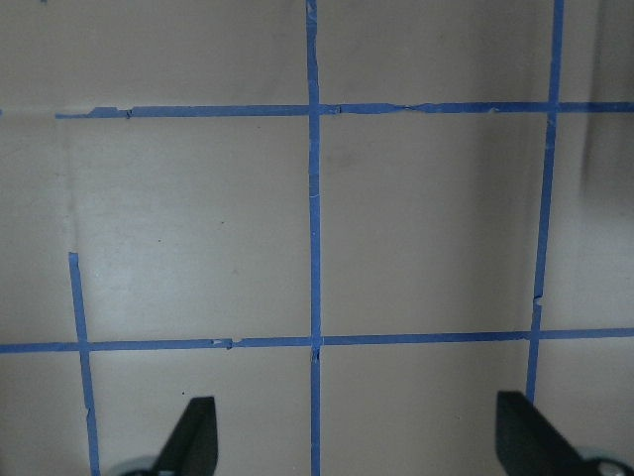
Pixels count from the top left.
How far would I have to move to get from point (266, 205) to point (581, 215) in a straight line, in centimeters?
It comes to 32.7 cm.
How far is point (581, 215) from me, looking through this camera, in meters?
0.478 m.
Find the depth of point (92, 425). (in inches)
I'd estimate 19.7 in.
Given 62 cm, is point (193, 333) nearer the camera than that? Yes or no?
yes
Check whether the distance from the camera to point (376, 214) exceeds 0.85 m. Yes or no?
no
